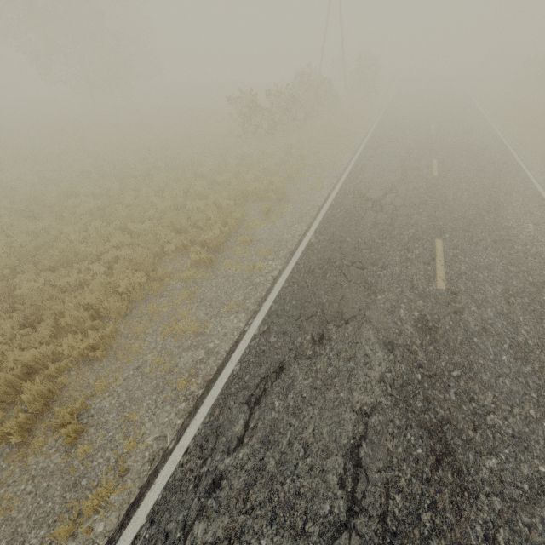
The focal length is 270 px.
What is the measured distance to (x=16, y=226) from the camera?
984cm

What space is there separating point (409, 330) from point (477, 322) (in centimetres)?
145

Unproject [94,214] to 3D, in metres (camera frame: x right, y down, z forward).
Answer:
(-6.39, -2.09, 9.76)

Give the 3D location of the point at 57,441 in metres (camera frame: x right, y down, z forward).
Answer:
(-3.51, 2.76, 4.45)

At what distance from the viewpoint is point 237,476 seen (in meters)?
3.80

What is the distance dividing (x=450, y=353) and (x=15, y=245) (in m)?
12.4

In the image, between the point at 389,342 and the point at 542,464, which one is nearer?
the point at 542,464

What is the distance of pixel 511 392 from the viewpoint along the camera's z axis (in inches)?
176

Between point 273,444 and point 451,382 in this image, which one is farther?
point 451,382

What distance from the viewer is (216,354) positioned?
555cm

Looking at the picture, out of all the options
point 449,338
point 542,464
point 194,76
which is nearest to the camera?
point 542,464

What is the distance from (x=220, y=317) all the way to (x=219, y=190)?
6.59 metres

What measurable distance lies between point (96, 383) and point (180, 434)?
76.5 inches

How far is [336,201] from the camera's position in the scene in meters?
10.3

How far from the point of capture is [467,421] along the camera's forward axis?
163 inches

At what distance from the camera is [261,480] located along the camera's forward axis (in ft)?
12.3

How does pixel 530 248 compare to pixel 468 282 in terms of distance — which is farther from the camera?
pixel 530 248

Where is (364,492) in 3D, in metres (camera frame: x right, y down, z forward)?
(1.20, 2.88, 3.56)

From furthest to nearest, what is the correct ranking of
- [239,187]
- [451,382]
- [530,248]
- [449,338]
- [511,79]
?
[511,79]
[239,187]
[530,248]
[449,338]
[451,382]

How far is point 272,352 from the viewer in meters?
5.34

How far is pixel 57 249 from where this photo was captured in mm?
8148
